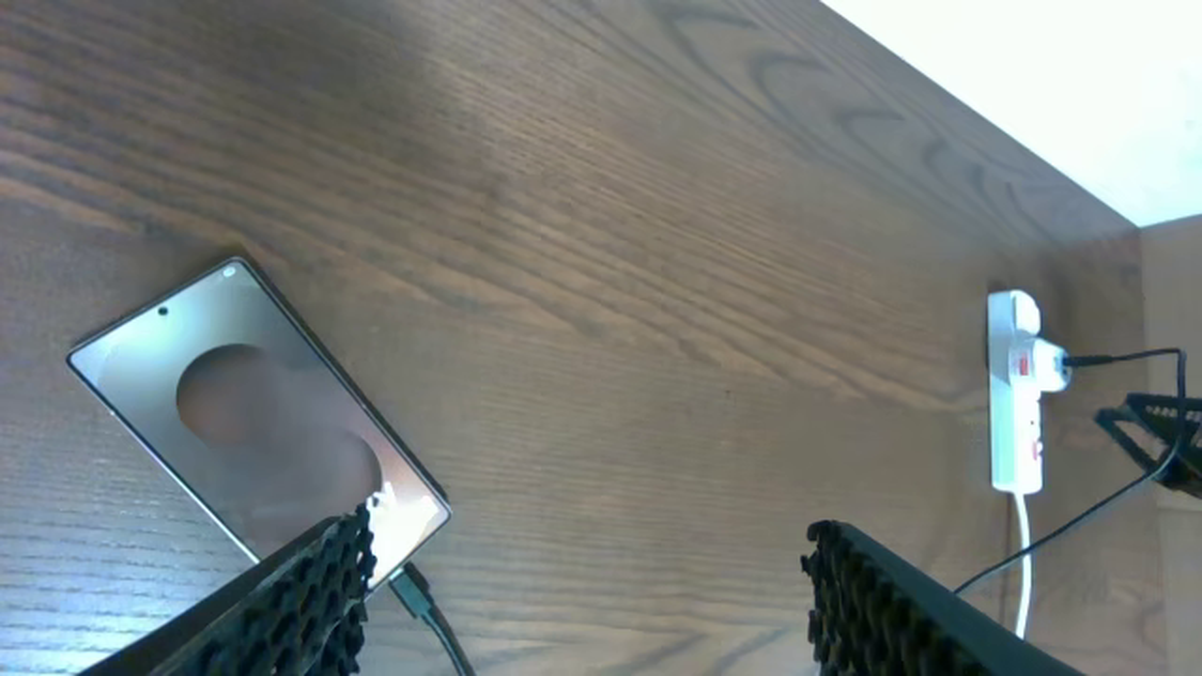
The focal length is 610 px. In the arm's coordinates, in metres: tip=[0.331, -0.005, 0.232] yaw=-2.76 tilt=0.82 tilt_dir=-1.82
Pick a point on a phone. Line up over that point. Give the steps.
Phone: pixel (211, 368)
Spot straight below the gripper: (337, 478)
Offset right in the image ≈ -0.056 m
Offset up in the image ≈ 0.048 m
Image right, in the arm's axes = (cos(yaw), sin(yaw)) = (cos(-2.76), sin(-2.76)) = (-0.928, -0.372)
Image up, in the arm's axes = (-sin(yaw), cos(yaw)) = (0.372, -0.928)
Move = offset right × image right + offset up × image up = -0.056 × (-0.928, -0.372) + 0.048 × (0.372, -0.928) = (0.070, -0.024) m
Target = tip + move = (0.331, -0.005) + (0.070, -0.024) = (0.401, -0.029) m
Length of the move = √(0.070² + (-0.024)²) = 0.074 m
Lined up already (within 0.02 m)? 0.074 ≥ 0.02, so no
